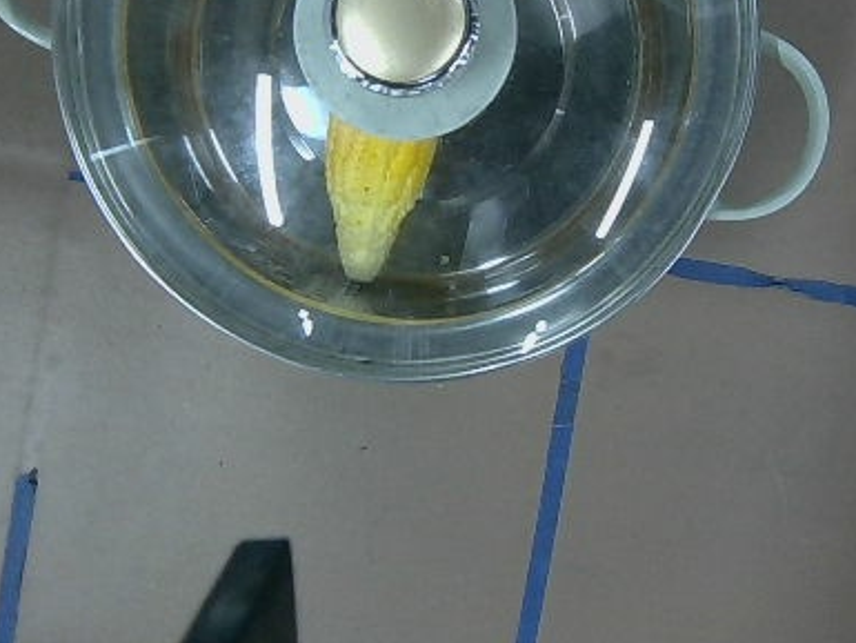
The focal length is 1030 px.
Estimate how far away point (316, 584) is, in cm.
49.3
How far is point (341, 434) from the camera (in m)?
0.492
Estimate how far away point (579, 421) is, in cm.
49.8
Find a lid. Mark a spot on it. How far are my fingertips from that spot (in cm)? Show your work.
Where the fingertips would meet: at (600, 555), depth ≈ 16.0 cm
Lid: at (410, 5), depth ≈ 29.5 cm
Forward = object depth - fingertip depth = 29.5 - 16.0 = 13.5 cm
Right of the fingertips ≈ -4.4 cm
Down from the fingertips ≈ -10.8 cm
Total distance = sqrt(forward^2 + right^2 + down^2) = sqrt(13.5^2 + (-4.4)^2 + (-10.8)^2) = 17.8 cm
